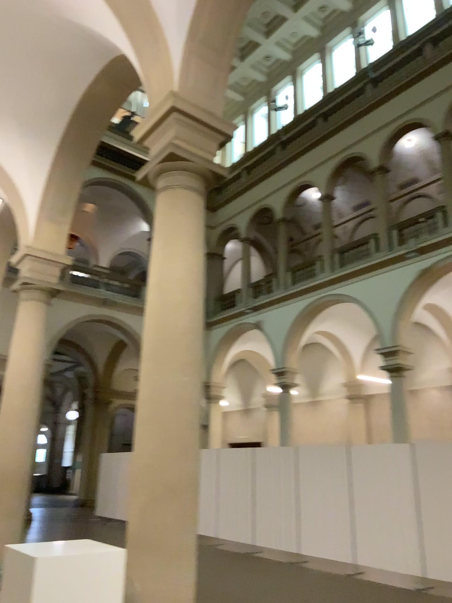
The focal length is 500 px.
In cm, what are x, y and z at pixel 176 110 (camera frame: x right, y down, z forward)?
(-48, -179, 478)

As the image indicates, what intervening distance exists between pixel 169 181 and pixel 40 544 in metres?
3.02

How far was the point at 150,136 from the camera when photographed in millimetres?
4852

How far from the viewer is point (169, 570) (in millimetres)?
3576

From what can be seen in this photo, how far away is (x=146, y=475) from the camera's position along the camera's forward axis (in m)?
3.70

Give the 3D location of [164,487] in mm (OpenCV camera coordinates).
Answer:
(-456, 1378, 3705)

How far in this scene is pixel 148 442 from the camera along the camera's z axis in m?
3.79

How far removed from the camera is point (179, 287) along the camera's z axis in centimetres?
424

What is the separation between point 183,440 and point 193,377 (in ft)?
1.67

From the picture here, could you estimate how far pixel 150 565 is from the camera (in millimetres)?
3541

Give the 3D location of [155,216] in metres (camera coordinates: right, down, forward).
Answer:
(-0.64, -0.74, 4.48)

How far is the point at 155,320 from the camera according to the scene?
4.12 metres

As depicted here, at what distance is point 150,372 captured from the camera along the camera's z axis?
13.0 ft

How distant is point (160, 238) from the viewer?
439 centimetres
